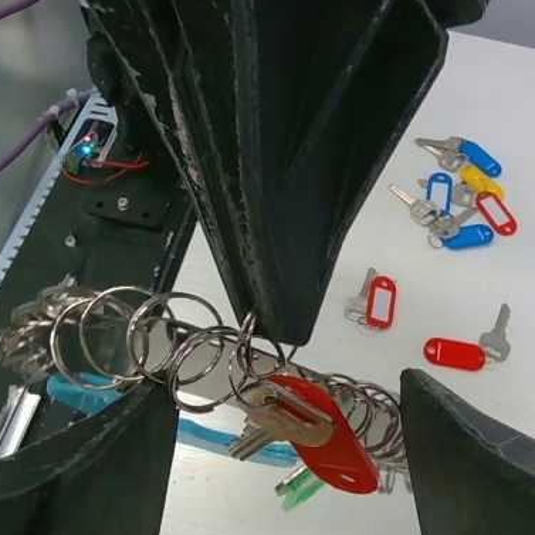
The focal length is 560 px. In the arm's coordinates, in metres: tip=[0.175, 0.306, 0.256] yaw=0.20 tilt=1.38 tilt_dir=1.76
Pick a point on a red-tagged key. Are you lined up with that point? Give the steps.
Red-tagged key: at (443, 351)
Where the gripper would land if lowered straight down: (289, 379)
Error right in the image ≈ 0.141 m
Error up in the image ≈ 0.123 m
Image right, in the arm's axes = (cos(yaw), sin(yaw)) = (cos(0.20), sin(0.20)) = (0.980, 0.199)
Image up, in the arm's axes = (-sin(yaw), cos(yaw)) = (-0.199, 0.980)
Move = error right × image right + error up × image up = 0.141 × (0.980, 0.199) + 0.123 × (-0.199, 0.980) = (0.114, 0.149) m
Target = tip + move = (0.175, 0.306) + (0.114, 0.149) = (0.289, 0.455) m
Distance to move = √(0.114² + 0.149²) = 0.188 m
Lined up (within 0.02 m)? 0.188 ≥ 0.02, so no
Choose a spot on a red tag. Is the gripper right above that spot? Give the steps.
Red tag: at (383, 290)
Where the gripper would land if lowered straight down: (289, 379)
Error right in the image ≈ 0.098 m
Error up in the image ≈ 0.177 m
Image right, in the arm's axes = (cos(yaw), sin(yaw)) = (cos(0.20), sin(0.20)) = (0.980, 0.199)
Image up, in the arm's axes = (-sin(yaw), cos(yaw)) = (-0.199, 0.980)
Move = error right × image right + error up × image up = 0.098 × (0.980, 0.199) + 0.177 × (-0.199, 0.980) = (0.061, 0.193) m
Target = tip + move = (0.175, 0.306) + (0.061, 0.193) = (0.236, 0.499) m
Distance to move = √(0.061² + 0.193²) = 0.202 m
Lined up (within 0.02 m)? 0.202 ≥ 0.02, so no
